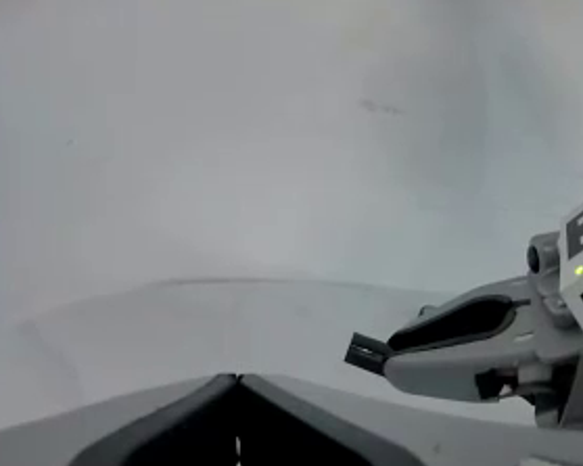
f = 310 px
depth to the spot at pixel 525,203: 54.8 centimeters
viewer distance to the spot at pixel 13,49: 46.6 centimeters
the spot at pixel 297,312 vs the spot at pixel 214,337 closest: the spot at pixel 214,337
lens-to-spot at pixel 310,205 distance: 55.7 centimeters
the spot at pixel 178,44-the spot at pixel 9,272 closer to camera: the spot at pixel 178,44
